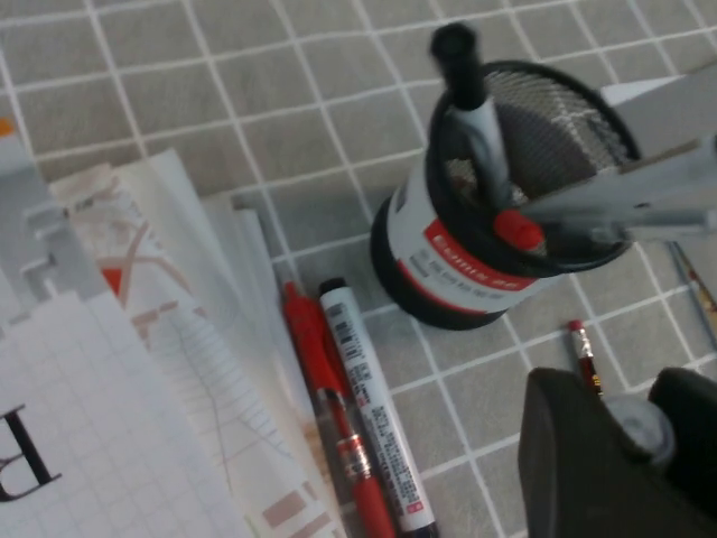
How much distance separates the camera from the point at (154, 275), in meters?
It's roughly 0.289 meters from the lens.
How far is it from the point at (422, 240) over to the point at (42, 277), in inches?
5.9 inches or so.
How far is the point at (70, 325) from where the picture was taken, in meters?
It's 0.258 meters away.
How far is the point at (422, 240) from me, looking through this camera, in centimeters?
About 28.7 centimeters.
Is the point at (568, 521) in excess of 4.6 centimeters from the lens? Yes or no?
yes
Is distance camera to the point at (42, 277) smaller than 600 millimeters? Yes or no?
yes
